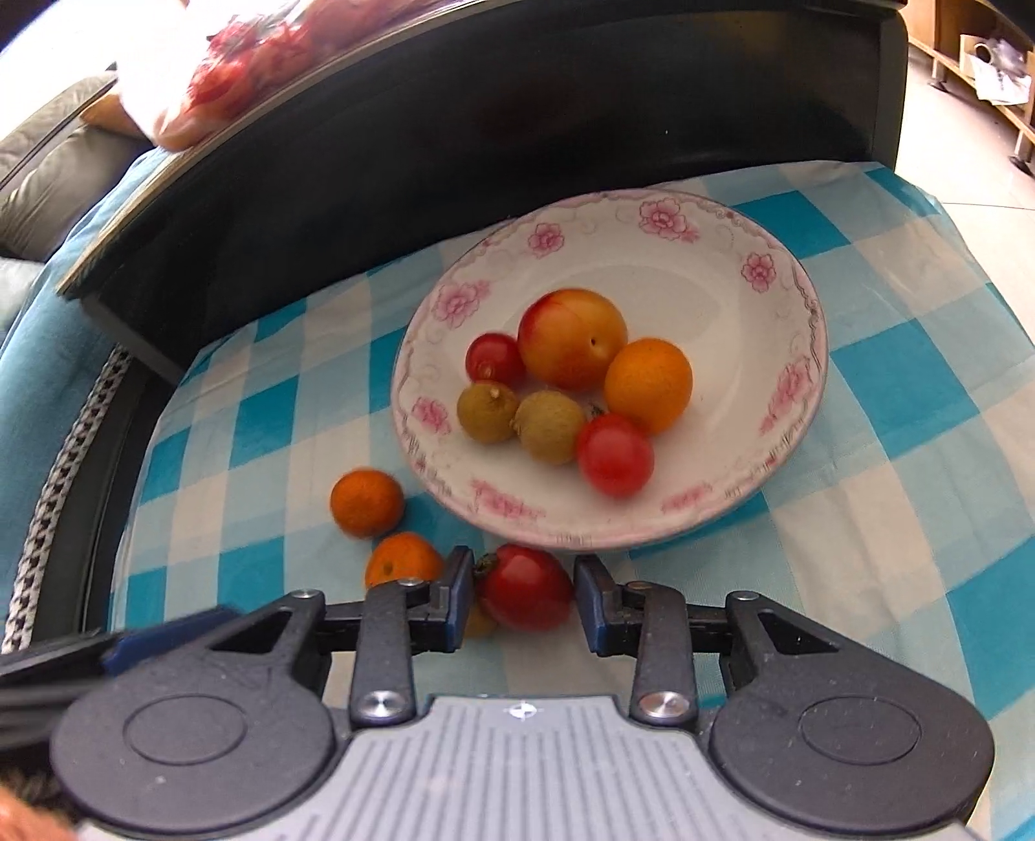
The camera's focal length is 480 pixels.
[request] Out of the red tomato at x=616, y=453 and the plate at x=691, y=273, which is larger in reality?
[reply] plate
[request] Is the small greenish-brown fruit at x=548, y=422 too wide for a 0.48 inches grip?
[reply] yes
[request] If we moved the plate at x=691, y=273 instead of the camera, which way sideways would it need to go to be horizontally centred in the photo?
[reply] left
